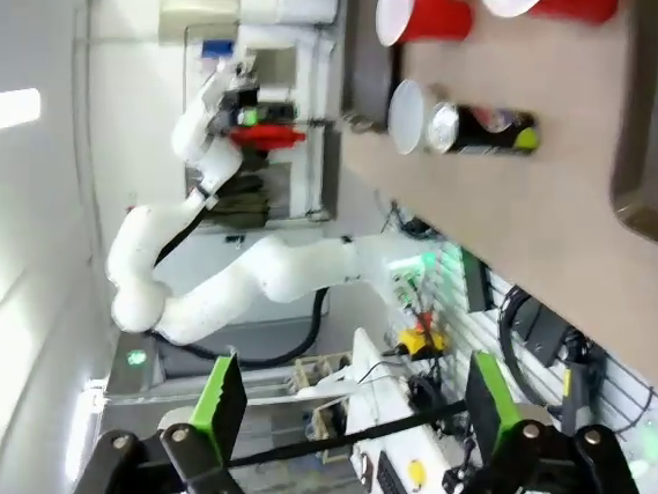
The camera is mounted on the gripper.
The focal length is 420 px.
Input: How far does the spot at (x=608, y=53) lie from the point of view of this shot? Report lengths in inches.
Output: ~12 in
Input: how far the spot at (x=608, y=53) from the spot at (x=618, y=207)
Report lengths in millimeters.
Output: ~145 mm
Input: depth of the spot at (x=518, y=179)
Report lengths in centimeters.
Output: ~45 cm
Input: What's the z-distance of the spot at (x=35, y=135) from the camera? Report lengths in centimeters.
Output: ~264 cm
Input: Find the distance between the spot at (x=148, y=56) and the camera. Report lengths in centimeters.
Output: ~355 cm
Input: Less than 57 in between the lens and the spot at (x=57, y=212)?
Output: no
